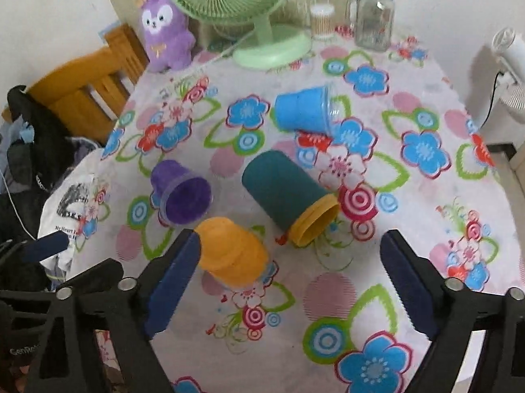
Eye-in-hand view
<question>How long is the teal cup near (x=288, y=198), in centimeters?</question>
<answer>I'd say 11.8 centimeters.</answer>
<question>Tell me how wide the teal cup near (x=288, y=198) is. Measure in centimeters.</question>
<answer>I'd estimate 6.3 centimeters.</answer>
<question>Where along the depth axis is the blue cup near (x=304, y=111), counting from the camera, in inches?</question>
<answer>It's roughly 12.7 inches from the lens.</answer>
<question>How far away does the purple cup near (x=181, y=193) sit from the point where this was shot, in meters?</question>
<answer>0.283 meters, roughly.</answer>
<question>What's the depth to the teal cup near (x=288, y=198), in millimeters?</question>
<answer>It's 256 millimeters away.</answer>
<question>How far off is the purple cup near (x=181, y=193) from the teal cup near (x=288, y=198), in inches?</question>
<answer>They're about 5.3 inches apart.</answer>
